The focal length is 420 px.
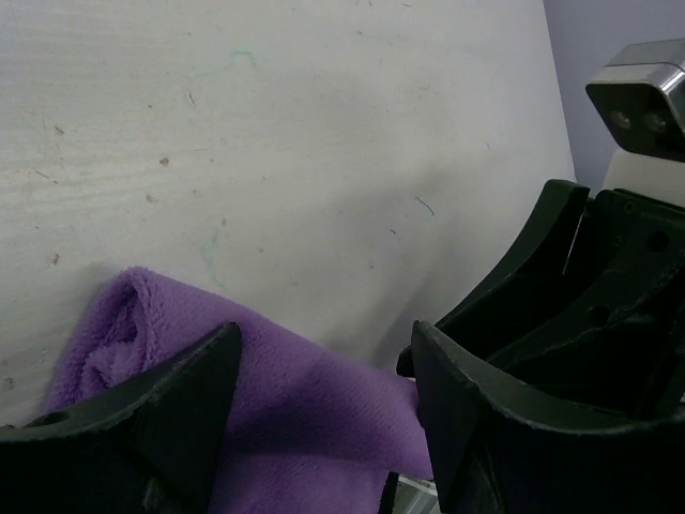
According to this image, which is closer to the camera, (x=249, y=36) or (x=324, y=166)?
(x=249, y=36)

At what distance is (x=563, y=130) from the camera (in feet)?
1.921

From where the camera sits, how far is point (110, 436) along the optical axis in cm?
6.6

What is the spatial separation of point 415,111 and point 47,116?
22.1 cm

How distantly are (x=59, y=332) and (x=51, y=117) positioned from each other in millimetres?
66

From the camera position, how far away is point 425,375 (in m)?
0.129

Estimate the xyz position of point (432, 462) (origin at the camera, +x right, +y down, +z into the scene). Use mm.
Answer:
(24, 59, 121)

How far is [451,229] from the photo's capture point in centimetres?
31.0

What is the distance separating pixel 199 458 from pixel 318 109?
17.0cm

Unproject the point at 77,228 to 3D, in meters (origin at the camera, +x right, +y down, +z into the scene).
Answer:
(-0.085, -0.010, 0.129)

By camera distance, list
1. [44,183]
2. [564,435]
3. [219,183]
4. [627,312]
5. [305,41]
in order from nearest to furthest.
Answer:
[564,435], [44,183], [627,312], [219,183], [305,41]

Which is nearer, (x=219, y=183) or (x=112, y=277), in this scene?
(x=112, y=277)

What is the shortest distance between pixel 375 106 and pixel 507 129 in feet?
0.733

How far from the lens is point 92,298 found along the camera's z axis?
0.130 metres

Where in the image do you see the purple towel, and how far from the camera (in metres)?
(279,411), 0.147 metres

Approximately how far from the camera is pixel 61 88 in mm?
129

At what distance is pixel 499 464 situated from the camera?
0.071m

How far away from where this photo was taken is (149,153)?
5.83 inches
